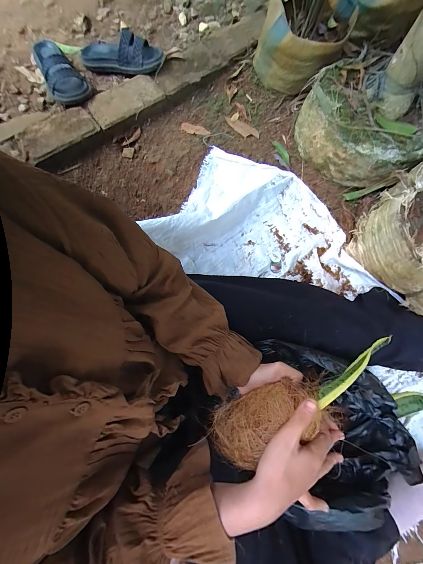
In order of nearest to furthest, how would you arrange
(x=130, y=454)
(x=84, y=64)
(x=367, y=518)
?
1. (x=130, y=454)
2. (x=367, y=518)
3. (x=84, y=64)

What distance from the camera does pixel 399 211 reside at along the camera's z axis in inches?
18.70

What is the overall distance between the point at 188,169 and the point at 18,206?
578mm

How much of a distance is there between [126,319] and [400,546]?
0.745 metres

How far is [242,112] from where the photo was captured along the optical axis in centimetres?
73.8

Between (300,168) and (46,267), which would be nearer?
(46,267)

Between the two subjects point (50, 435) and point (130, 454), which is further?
point (130, 454)

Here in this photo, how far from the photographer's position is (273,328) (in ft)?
1.528

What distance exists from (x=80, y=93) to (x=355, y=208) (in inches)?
31.40

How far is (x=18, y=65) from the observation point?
0.741 meters

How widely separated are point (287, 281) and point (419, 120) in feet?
1.544

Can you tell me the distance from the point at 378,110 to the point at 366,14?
425mm

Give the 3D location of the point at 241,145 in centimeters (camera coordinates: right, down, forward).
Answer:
(8.8, -40.1, 72.7)

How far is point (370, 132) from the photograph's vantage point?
53.6 cm

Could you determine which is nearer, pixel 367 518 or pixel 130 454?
pixel 130 454

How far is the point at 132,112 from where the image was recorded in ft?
2.280

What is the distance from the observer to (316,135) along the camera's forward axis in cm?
60.6

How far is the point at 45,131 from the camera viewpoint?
0.659m

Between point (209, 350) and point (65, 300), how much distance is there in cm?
22.4

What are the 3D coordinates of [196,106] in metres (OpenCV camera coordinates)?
(-0.045, -0.525, 0.741)

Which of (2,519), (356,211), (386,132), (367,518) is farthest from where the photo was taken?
(356,211)

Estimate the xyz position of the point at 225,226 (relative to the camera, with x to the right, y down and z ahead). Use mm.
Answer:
(36, -138, 613)

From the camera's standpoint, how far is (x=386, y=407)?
53.0cm
